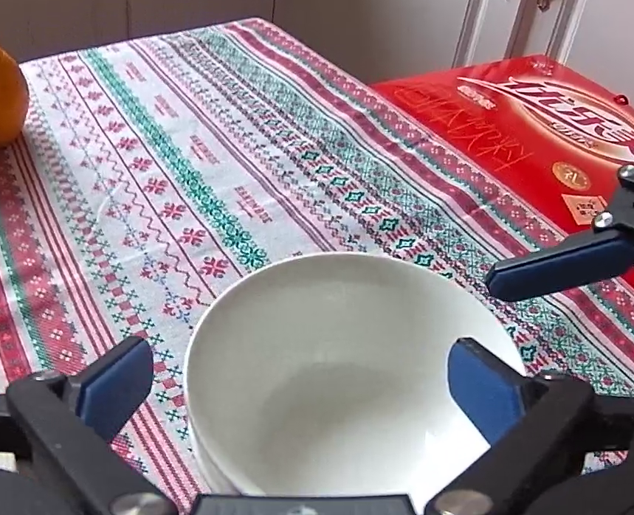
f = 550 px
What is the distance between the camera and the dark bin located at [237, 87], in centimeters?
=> No dark bin in view.
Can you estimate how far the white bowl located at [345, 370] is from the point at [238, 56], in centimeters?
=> 40.1 centimetres.
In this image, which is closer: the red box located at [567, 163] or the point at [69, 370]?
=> The point at [69, 370].
